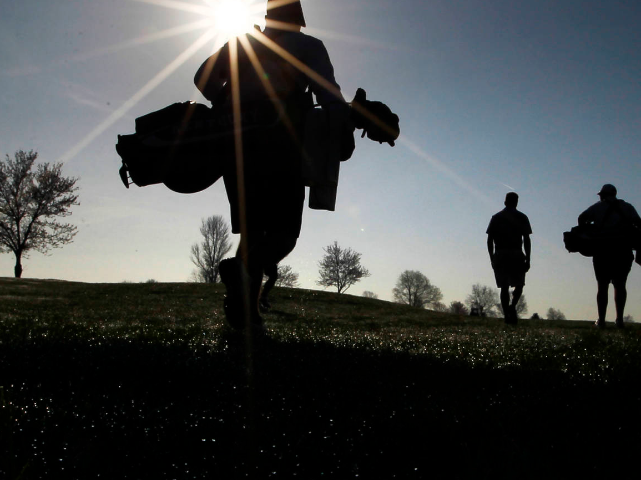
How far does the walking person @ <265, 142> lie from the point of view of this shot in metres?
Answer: Its depth is about 3.63 m.
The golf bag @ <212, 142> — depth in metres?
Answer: The golf bag @ <212, 142> sits about 3.61 m away.
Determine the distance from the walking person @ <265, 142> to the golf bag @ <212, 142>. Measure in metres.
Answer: Around 0.25 m.
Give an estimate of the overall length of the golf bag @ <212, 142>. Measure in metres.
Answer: Around 1.35 m, longest side.
